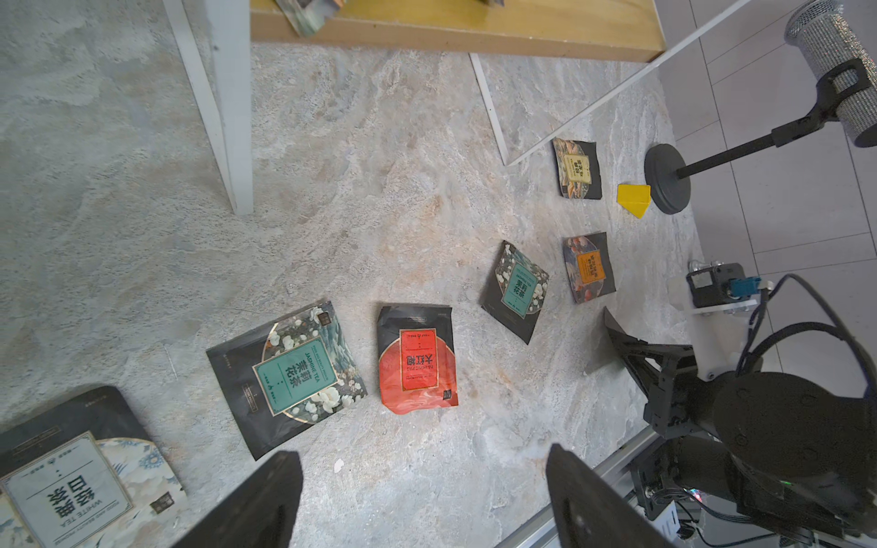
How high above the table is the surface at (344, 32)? 15.8 cm
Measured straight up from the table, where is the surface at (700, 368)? 11.3 cm
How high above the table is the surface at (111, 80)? 0.0 cm
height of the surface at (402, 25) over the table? 16.0 cm
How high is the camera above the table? 25.6 cm
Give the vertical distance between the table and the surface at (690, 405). 10.0 cm
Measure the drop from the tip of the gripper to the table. 16.6 cm
